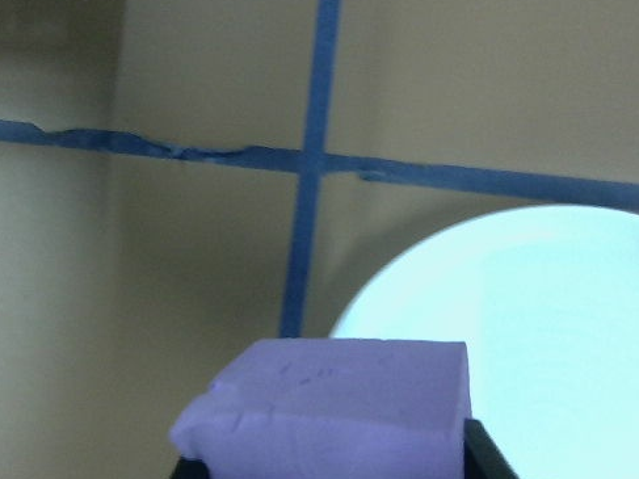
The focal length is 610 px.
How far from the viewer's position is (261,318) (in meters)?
0.269

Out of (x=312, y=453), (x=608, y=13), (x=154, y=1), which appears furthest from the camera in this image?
(x=154, y=1)

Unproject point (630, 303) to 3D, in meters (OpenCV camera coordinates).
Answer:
(0.118, 0.024, 0.237)

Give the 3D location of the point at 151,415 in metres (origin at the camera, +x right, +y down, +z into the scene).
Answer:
(-0.079, 0.082, 0.282)

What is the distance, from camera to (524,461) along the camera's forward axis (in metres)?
0.248

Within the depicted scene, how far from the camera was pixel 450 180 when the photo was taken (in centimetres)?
25.1

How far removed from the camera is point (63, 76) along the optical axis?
0.283m

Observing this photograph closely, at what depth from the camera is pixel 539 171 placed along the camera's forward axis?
245 mm

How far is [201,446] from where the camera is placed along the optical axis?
5.29 inches

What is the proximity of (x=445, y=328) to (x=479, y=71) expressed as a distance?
10.5 centimetres

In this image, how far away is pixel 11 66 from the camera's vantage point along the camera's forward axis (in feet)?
0.944

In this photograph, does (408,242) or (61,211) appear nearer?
(408,242)

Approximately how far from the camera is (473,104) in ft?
0.814

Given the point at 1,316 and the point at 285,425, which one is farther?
the point at 1,316

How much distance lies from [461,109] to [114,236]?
16.5 centimetres

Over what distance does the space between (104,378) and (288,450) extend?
0.180 meters

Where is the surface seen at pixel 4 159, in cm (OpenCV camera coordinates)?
(-15.5, -3.9, 29.1)

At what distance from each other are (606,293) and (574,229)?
2.8cm

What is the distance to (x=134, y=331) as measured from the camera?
0.925 feet

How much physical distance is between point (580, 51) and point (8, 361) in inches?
11.60

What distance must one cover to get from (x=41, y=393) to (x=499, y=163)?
0.239m

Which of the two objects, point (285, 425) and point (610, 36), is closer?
point (285, 425)

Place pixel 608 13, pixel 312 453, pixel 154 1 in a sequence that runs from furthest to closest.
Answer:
1. pixel 154 1
2. pixel 608 13
3. pixel 312 453
